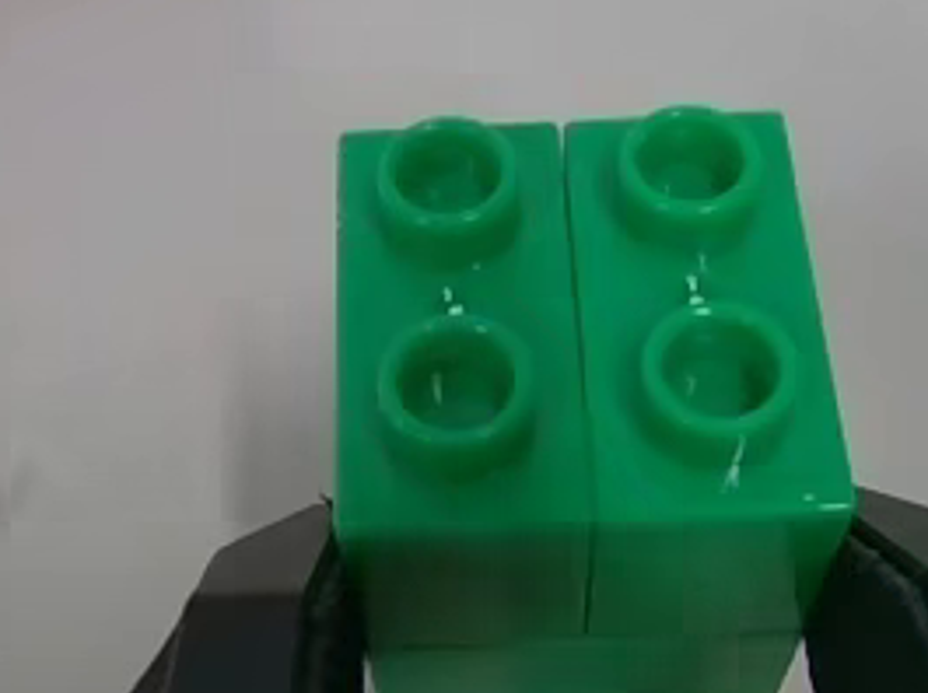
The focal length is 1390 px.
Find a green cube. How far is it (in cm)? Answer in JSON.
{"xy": [464, 439], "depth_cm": 8.6}
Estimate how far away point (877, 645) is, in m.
0.083
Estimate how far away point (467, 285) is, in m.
0.095
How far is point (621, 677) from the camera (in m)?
0.107
